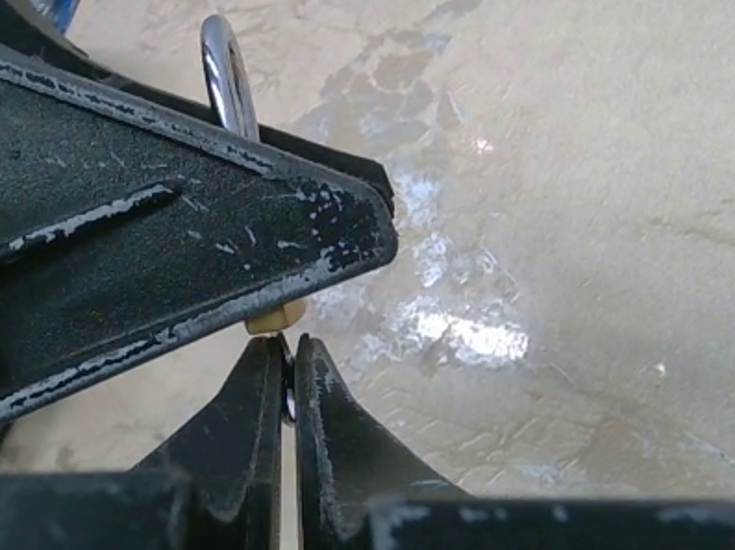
measured depth of the spot at (621, 132): 0.257 m
the spot at (535, 28)/the spot at (347, 213) closer to camera: The spot at (347, 213)
the spot at (672, 299)-the spot at (391, 75) closer to camera: The spot at (672, 299)
the spot at (474, 65) z distance from camera: 0.304 m
the spot at (52, 230) depth from viewpoint: 0.109 m
Euclidean the spot at (535, 28)–the spot at (672, 299): 0.125 m
distance the spot at (391, 75) to the spot at (621, 132): 0.113 m
